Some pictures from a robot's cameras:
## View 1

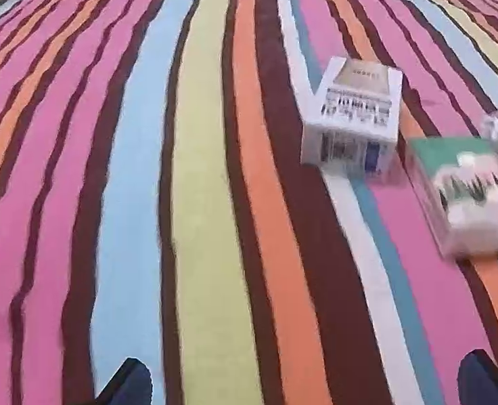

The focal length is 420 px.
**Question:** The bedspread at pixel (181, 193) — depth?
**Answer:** 21 centimetres

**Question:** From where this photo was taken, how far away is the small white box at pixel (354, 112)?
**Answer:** 20 centimetres

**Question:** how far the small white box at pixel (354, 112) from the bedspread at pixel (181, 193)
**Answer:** 10 centimetres

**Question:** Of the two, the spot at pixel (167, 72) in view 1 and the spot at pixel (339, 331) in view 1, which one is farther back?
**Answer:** the spot at pixel (167, 72) in view 1

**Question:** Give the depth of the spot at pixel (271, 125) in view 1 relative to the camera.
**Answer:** 24 centimetres

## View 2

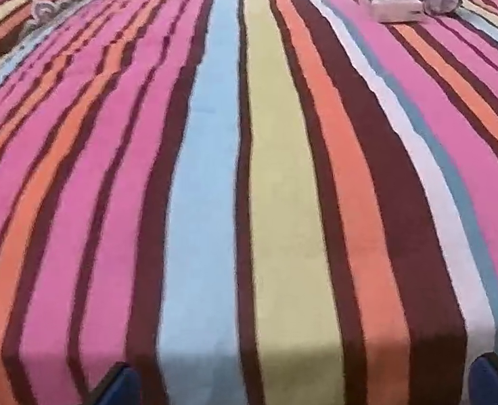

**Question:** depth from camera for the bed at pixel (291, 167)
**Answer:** 20 centimetres

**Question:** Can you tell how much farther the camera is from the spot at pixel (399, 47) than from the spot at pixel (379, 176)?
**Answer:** 12 centimetres

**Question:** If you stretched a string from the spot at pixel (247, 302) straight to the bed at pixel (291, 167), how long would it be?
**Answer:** 7 centimetres

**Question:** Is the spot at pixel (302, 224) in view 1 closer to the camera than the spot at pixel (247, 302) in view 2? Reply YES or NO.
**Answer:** NO

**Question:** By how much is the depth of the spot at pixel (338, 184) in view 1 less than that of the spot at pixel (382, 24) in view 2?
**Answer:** 15 centimetres

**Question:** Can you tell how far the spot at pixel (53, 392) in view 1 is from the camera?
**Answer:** 14 centimetres

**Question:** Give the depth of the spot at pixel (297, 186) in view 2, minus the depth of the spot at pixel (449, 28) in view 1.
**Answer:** -18 centimetres

